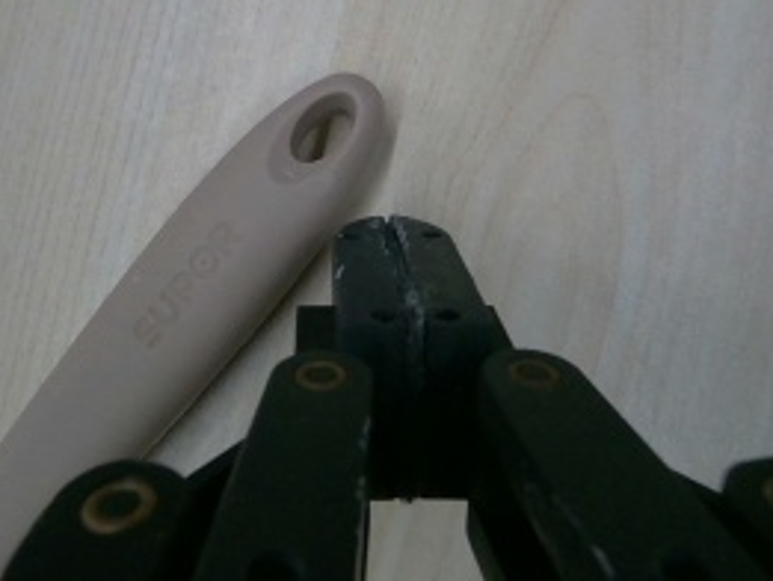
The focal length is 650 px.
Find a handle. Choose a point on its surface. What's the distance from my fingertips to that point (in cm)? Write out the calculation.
Where the fingertips would meet: at (389, 268), depth ≈ 11.4 cm
Handle: at (211, 300), depth ≈ 12.0 cm
Forward = object depth - fingertip depth = 12.0 - 11.4 = 0.6 cm
Right of the fingertips ≈ -3.2 cm
Down from the fingertips ≈ 0.6 cm
Distance = √(forward² + right² + down²) = √(0.6² + (-3.2)² + 0.6²) = 3.3 cm
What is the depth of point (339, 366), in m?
0.072
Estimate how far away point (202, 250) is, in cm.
12.1
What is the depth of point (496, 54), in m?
0.125
